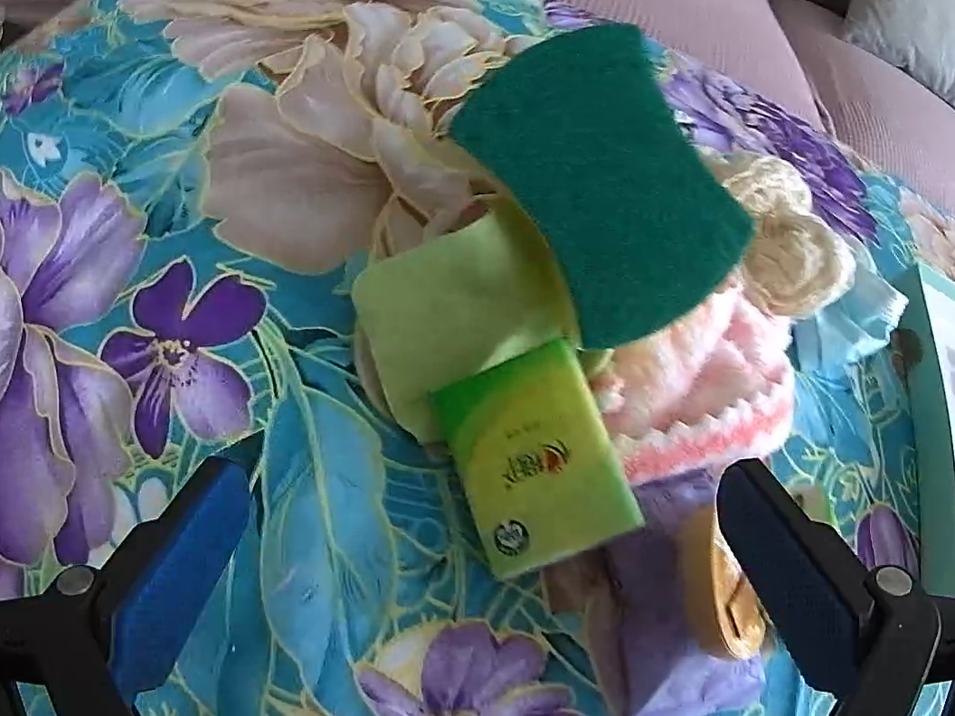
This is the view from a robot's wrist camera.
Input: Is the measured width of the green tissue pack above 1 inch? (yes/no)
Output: Yes
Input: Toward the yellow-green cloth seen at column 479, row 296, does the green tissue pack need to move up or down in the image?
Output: Up
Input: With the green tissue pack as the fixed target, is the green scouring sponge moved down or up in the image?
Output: Down
